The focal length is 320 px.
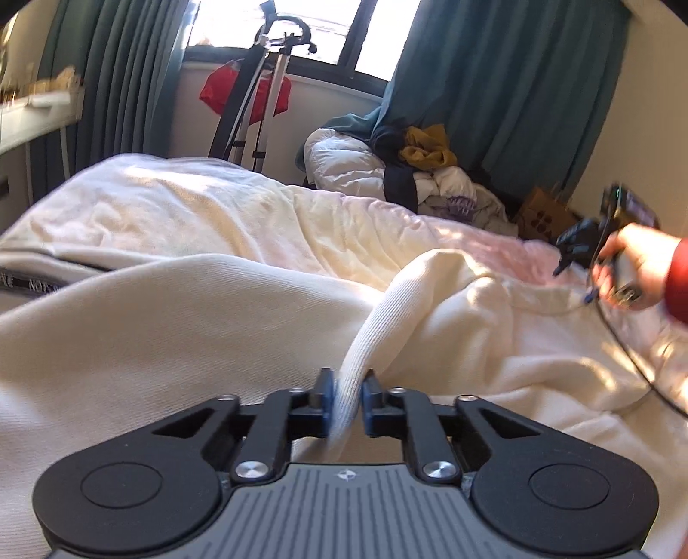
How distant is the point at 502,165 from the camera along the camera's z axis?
154.3 centimetres

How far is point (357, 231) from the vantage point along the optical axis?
16.88 inches

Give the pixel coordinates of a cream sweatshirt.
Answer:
(171,326)

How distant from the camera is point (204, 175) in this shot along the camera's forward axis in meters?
0.40

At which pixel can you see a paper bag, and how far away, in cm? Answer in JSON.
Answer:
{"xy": [546, 214], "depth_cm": 146.1}

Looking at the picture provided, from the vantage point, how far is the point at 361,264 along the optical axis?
0.38 metres

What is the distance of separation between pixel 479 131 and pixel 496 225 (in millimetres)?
664

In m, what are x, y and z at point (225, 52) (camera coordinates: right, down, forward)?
(-0.558, -1.129, 1.078)

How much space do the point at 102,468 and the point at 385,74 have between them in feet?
5.85

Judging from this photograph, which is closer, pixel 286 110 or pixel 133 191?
pixel 133 191

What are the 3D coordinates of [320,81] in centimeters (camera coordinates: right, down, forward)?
(-12.1, -100.9, 124.9)

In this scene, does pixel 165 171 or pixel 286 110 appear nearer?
pixel 165 171

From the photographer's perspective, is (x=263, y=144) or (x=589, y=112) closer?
(x=263, y=144)

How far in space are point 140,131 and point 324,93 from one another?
88.8 cm

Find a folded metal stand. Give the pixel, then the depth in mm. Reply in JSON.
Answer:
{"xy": [271, 102], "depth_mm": 1010}

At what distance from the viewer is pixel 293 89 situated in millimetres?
1234

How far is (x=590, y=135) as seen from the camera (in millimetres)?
1443

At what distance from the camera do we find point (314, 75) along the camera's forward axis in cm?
126.2

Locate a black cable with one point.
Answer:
(622, 344)

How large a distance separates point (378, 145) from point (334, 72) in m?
0.57

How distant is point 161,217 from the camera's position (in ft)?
0.95
